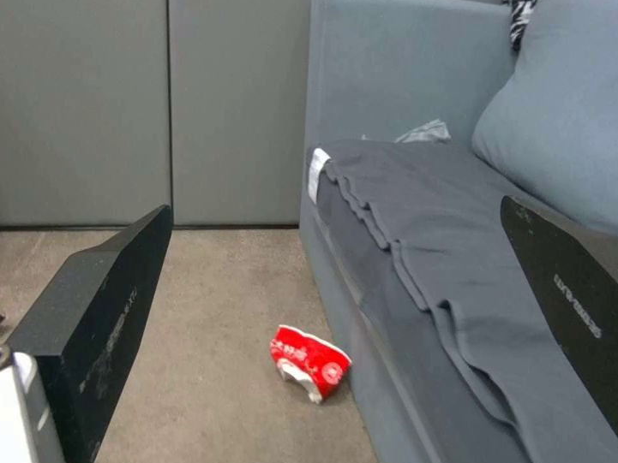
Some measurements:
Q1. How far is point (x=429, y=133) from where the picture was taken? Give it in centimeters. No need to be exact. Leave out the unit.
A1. 119

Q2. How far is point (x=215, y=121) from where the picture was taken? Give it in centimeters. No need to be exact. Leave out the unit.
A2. 124

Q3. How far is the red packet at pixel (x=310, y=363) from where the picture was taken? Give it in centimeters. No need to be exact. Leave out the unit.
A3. 86

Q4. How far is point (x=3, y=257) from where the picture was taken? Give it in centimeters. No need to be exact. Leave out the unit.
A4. 114

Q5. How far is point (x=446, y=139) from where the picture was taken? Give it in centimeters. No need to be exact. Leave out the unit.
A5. 120

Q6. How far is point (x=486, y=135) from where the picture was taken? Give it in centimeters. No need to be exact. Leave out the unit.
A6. 95

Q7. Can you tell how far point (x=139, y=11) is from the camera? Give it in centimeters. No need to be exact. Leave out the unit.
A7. 107

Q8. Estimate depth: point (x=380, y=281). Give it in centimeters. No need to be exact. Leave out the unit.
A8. 60

